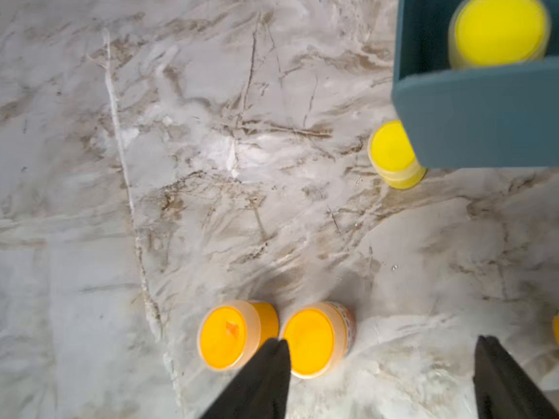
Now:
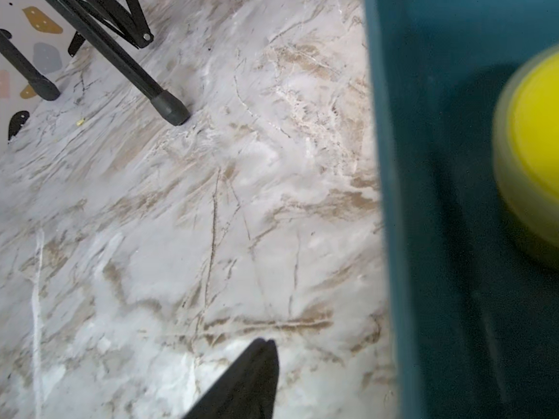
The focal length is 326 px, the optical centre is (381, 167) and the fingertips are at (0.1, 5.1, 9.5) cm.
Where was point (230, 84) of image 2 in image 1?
out of view
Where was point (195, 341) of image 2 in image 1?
[235, 130]
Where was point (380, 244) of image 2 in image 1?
[375, 95]
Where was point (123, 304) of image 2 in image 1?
[181, 98]
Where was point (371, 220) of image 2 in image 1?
[371, 77]
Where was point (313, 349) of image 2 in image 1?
[316, 148]
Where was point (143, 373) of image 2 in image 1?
[197, 143]
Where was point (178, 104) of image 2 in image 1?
out of view
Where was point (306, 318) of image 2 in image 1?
[314, 130]
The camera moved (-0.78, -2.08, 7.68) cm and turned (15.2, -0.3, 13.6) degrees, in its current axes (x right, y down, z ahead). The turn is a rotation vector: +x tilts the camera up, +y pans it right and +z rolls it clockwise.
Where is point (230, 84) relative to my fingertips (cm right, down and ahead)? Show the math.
In image 1: out of view, so can't triangulate
Depth ≈ 28.2 cm
Right of the camera ≈ -13.1 cm
Down from the camera ≈ -6.7 cm
From the fingertips = (right, down, depth) − fingertips = (-13.1, -6.7, 28.2) − (0.1, 5.1, 9.5) = (-13.2, -11.8, 18.7) cm
If I closed now, would that point be between the fingertips? no
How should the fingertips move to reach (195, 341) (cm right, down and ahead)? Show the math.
In image 1: (235, 130)
Lens distortion: small, but non-square pixels can throw off triangulation
Depth ≈ 18.1 cm
Right of the camera ≈ -10.3 cm
Down from the camera ≈ 9.0 cm
From the fingertips = (right, down, depth) − fingertips = (-10.3, 9.0, 18.1) − (0.1, 5.1, 9.5) = (-10.4, 3.9, 8.6) cm
If I closed now, would that point be between the fingertips? no
